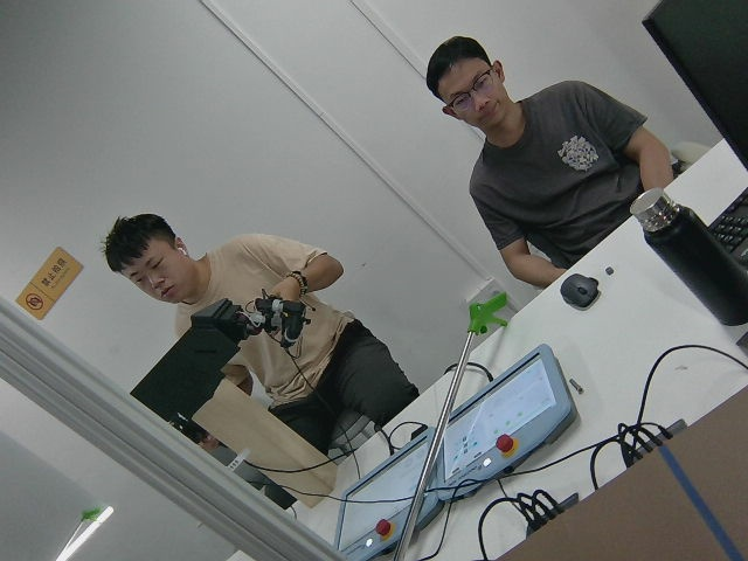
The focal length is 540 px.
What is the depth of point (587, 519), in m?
0.595
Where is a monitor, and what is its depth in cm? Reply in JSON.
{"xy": [699, 34], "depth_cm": 49.4}
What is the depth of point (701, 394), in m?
0.725
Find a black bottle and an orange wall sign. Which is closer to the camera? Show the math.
Black bottle: pixel (676, 233), depth ≈ 70.9 cm
Orange wall sign: pixel (61, 268), depth ≈ 260.7 cm
Comparison: 70.9 < 260.7
Answer: black bottle
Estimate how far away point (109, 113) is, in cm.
234.7
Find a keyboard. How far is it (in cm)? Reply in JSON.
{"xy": [728, 228], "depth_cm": 88.6}
